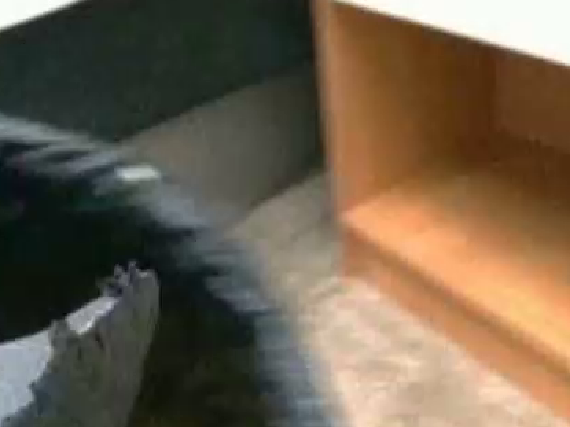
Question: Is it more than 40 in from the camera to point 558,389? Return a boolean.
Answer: false

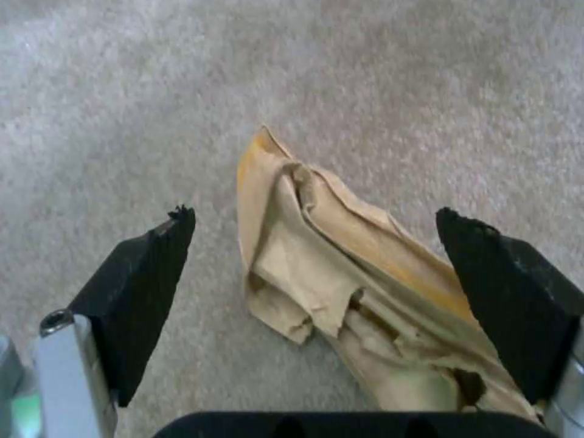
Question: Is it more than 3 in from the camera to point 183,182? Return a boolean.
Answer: true

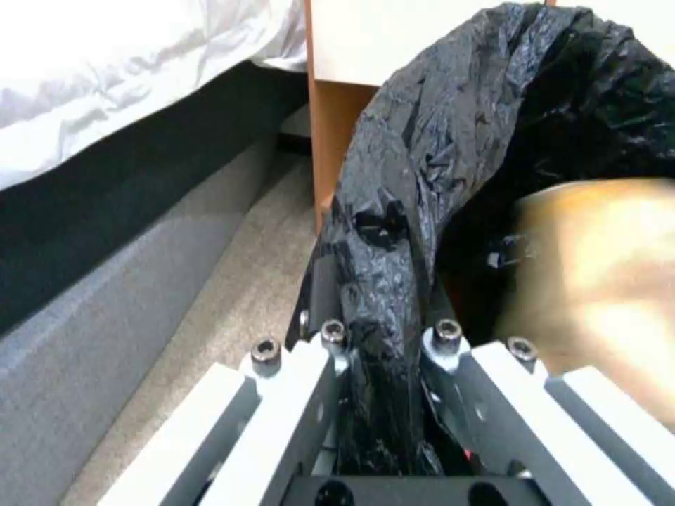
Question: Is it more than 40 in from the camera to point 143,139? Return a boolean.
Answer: false

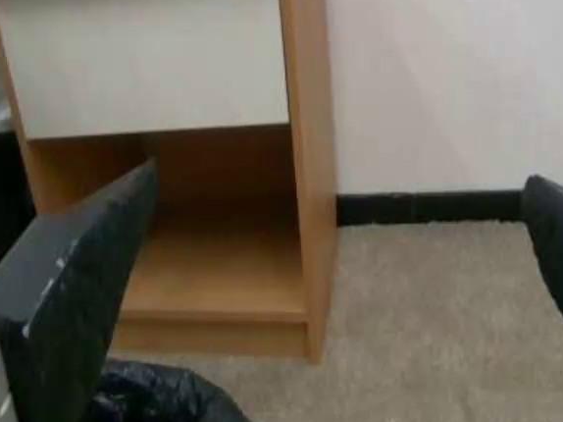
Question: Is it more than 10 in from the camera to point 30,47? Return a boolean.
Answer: true

